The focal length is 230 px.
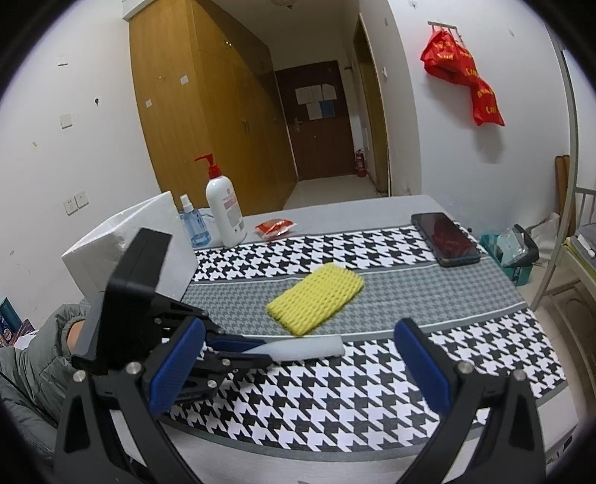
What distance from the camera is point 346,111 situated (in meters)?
3.14

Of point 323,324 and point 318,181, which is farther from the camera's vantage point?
point 318,181

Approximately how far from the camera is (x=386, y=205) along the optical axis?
0.49m

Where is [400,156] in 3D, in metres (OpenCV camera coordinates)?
(0.767, -0.734, 1.491)

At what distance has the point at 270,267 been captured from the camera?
14.62 inches

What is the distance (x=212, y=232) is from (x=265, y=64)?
3.27m

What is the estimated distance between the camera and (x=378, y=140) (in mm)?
2362

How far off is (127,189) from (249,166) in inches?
42.32

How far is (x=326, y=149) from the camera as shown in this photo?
3.55 m

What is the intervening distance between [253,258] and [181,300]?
0.15 m

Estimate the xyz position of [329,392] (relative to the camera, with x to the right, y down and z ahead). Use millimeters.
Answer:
(28, 125, 177)

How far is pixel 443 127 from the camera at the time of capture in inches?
37.24

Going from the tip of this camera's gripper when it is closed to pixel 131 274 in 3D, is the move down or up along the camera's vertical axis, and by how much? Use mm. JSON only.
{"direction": "up", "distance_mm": 25}

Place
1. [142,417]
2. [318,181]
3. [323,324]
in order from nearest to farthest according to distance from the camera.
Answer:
[142,417] < [323,324] < [318,181]

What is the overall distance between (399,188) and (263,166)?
139.2 cm

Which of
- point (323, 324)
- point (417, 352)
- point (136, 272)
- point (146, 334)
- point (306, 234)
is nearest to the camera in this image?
point (417, 352)

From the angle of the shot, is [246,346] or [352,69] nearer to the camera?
[246,346]

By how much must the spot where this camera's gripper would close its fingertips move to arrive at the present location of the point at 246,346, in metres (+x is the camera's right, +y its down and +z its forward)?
(-0.052, 0.053, 0.074)

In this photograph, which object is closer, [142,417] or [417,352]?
[142,417]

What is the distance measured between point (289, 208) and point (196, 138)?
1.64 m

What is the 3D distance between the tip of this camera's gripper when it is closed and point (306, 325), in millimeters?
118

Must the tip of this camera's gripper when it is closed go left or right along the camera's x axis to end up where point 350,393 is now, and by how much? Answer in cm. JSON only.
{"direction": "right", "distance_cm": 4.5}

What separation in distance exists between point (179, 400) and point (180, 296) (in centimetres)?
24.9

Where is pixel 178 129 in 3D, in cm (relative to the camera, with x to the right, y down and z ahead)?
(-84.0, -86.9, 125.9)

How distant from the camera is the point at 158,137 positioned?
4.274 ft

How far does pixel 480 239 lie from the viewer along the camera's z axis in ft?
4.09

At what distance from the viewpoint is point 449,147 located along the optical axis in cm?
100.2
